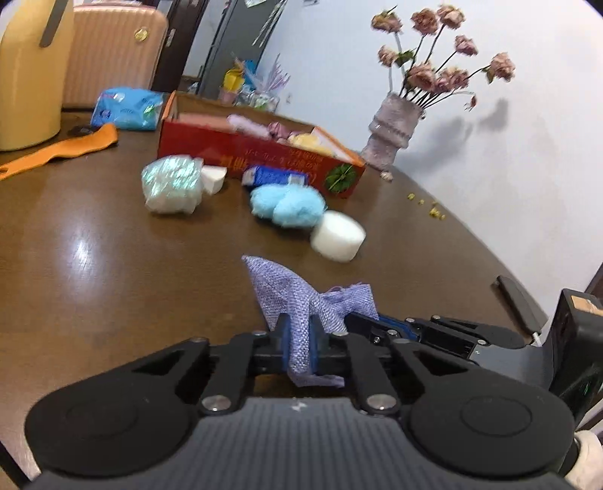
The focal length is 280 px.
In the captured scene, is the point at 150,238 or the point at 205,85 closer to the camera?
the point at 150,238

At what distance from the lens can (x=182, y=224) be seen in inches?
10.46

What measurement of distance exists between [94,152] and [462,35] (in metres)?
0.808

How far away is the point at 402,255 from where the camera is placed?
0.400m

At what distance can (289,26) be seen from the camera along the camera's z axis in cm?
198.1

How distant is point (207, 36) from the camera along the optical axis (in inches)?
128.41

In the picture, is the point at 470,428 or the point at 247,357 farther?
the point at 247,357

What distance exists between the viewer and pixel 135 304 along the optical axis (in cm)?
17.6

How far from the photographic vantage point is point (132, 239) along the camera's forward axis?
222mm

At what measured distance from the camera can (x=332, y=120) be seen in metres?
1.418

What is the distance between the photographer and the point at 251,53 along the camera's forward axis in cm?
244.5

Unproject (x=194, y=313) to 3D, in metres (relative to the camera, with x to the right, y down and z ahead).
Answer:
(-0.078, 0.045, 0.194)

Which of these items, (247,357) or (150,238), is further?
(150,238)

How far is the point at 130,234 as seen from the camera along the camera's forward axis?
0.226 m

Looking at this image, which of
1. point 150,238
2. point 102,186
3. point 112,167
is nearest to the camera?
point 150,238

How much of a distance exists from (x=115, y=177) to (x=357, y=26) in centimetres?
161.8

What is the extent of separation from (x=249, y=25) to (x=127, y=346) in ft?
10.534

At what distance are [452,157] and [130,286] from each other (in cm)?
94.0

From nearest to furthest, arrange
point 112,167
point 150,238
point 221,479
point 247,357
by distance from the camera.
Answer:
1. point 221,479
2. point 247,357
3. point 150,238
4. point 112,167

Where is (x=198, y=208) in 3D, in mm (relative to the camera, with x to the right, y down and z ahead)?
(-112, -48, 298)

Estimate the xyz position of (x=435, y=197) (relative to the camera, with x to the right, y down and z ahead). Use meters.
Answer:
(0.456, -0.182, 0.861)

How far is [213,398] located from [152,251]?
198 mm

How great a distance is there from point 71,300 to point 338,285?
24.3 cm
